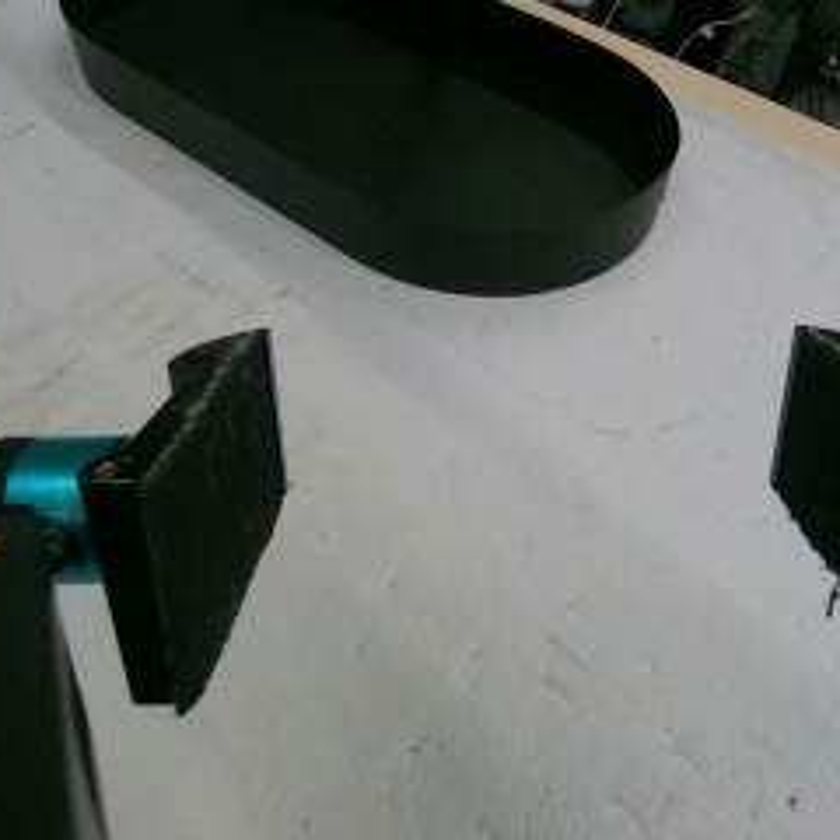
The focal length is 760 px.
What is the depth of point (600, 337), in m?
0.26
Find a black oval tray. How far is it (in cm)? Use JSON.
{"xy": [460, 141], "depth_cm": 33.2}
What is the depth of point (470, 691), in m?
0.18
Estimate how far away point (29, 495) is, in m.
0.08
